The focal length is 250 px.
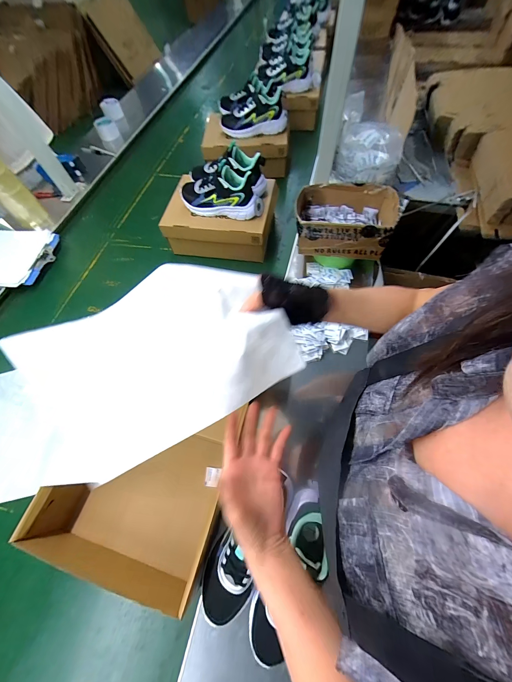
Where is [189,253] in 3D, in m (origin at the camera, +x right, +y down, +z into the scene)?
(-0.212, -0.282, 0.812)

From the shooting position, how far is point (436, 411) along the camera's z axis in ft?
0.585

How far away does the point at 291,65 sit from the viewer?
1053mm

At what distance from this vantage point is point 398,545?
0.182 metres

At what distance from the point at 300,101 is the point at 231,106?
13.03 inches

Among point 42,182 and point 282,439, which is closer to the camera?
point 282,439

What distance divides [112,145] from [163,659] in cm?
171.3

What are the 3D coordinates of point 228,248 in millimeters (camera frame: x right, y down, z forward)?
(-82, -279, 760)

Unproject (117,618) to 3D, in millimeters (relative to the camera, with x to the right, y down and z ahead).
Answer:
(-237, 473, 431)

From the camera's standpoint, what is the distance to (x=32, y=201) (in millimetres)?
874

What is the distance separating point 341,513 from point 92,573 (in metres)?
0.416

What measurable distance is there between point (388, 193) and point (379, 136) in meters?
0.127

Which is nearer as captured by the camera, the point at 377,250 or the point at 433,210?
the point at 377,250

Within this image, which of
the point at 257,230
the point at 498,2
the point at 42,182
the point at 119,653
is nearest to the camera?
the point at 119,653

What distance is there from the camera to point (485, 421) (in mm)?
160

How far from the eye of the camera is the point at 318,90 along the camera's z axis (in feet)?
3.617

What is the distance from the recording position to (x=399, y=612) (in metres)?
0.172

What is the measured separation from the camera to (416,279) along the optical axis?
2.888 ft

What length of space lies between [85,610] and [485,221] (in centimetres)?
128.9

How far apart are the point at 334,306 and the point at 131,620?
0.621 meters

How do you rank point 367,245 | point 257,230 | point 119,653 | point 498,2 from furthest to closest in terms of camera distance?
point 498,2, point 257,230, point 367,245, point 119,653

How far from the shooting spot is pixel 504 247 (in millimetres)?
258

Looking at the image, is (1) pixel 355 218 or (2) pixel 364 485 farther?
(1) pixel 355 218
